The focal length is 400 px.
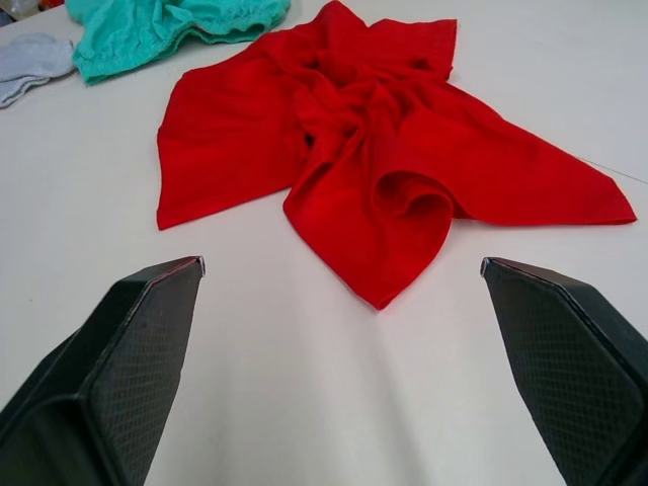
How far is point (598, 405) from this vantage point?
0.061 m

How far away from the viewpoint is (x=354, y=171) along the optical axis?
0.295 m

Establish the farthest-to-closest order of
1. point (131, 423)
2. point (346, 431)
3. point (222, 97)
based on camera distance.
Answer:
point (222, 97)
point (346, 431)
point (131, 423)

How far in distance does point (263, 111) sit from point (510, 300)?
12.41 inches

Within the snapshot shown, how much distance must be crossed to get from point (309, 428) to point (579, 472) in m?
0.138

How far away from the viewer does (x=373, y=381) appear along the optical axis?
0.194 meters

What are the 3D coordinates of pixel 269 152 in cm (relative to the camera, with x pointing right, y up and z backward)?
(-4.4, 7.1, -32.3)

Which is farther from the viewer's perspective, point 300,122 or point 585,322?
point 300,122

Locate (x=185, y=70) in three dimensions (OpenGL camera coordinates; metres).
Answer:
(-0.157, 0.192, -0.445)

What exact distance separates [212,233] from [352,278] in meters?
0.111

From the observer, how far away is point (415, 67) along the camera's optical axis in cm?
37.5

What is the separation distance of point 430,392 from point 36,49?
23.44 inches

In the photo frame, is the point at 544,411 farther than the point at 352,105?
No

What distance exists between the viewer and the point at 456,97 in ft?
1.082

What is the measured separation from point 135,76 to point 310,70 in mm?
235

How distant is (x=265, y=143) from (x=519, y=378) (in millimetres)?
285

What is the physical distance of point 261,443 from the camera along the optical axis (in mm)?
182

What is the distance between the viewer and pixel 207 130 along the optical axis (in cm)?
35.2

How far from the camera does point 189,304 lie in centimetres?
9.2

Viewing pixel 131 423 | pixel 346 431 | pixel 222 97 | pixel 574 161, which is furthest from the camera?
pixel 222 97

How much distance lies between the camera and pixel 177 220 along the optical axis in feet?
0.953

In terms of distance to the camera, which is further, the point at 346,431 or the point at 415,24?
the point at 415,24

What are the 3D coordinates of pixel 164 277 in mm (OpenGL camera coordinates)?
(-31, -7, -77)
